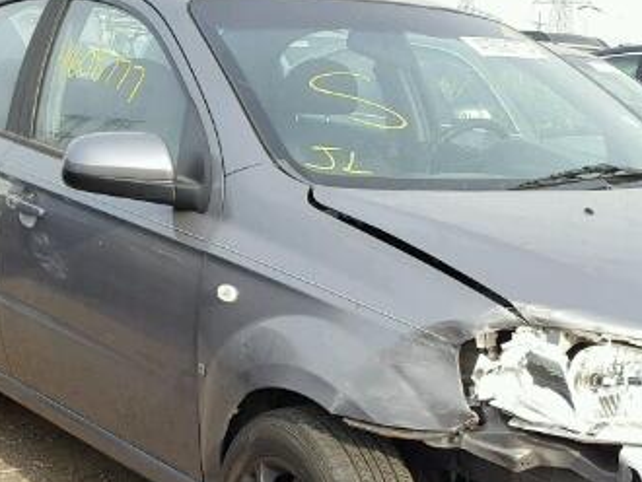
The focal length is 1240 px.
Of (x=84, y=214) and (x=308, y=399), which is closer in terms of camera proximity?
(x=308, y=399)

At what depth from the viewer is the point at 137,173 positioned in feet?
10.3

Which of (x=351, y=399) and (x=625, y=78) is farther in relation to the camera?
(x=625, y=78)

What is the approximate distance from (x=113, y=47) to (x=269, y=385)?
1.41 metres

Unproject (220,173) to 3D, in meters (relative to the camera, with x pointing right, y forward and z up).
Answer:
(-0.25, 3.18, 0.17)

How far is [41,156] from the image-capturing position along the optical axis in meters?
3.93

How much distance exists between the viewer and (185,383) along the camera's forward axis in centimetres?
322

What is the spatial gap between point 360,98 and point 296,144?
0.38 m

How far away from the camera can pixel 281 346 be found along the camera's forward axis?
2.85 meters

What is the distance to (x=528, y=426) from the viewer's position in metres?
2.44

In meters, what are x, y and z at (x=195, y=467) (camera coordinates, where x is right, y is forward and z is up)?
(-0.33, 3.28, -0.60)

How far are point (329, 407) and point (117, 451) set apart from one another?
1155mm

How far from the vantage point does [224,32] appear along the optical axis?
352 centimetres

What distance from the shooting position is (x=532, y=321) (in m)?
2.49

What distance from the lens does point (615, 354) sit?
8.07 feet

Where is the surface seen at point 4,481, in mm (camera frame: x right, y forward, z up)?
(-1105, 4399, -844)

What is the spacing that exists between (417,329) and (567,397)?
35 cm

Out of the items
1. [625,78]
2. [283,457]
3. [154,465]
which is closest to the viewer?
[283,457]

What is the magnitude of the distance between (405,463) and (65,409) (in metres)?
1.47

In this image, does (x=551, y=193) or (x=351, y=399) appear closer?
(x=351, y=399)

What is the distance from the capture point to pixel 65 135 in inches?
154

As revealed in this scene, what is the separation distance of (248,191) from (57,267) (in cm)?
88

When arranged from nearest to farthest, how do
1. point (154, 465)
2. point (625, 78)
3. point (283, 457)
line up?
point (283, 457), point (154, 465), point (625, 78)
